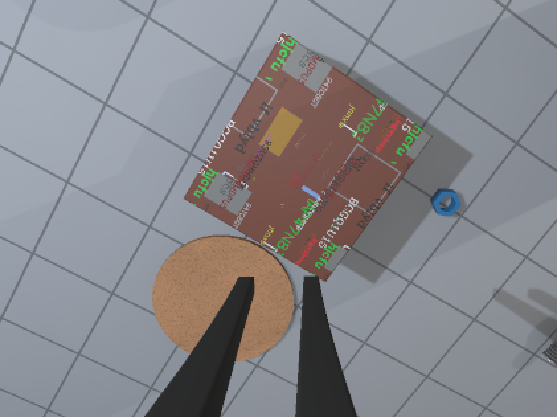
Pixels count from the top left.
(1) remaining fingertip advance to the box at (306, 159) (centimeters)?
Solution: about 11.8 cm
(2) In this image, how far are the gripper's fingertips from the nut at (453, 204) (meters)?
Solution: about 0.200 m
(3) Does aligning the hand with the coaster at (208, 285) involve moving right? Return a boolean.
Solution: false
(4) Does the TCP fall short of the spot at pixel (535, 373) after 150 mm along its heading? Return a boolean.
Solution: true
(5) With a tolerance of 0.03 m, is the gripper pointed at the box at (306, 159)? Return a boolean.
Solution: true
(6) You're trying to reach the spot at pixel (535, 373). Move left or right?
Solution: right
